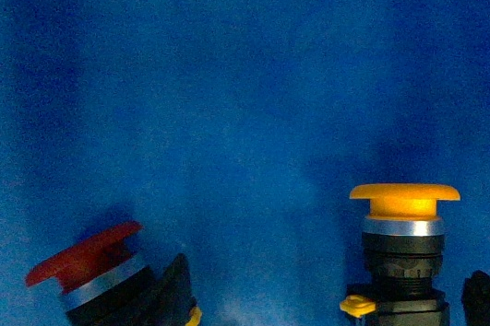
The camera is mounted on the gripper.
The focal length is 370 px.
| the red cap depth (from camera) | 0.136 m. |
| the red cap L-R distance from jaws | Left: 0.082 m. |
